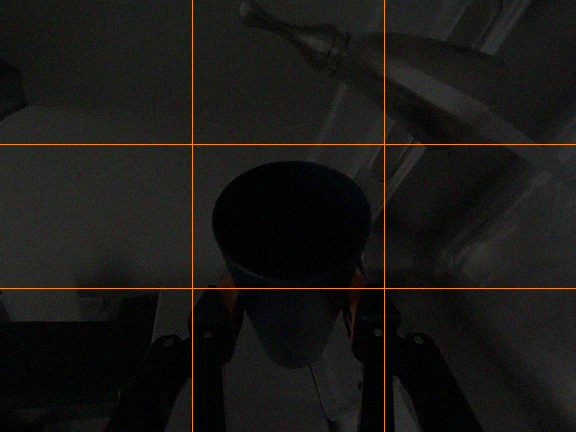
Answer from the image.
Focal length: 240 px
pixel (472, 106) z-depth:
12 centimeters
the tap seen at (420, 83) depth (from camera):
13 centimeters
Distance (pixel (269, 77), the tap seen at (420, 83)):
31 centimeters
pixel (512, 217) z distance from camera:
39 centimeters
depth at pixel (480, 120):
12 centimeters
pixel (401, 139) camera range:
37 centimeters
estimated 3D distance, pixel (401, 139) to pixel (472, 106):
27 centimeters
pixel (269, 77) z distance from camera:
39 centimeters
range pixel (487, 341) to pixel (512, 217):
21 centimeters
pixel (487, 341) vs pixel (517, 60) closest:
Pixel (517, 60)
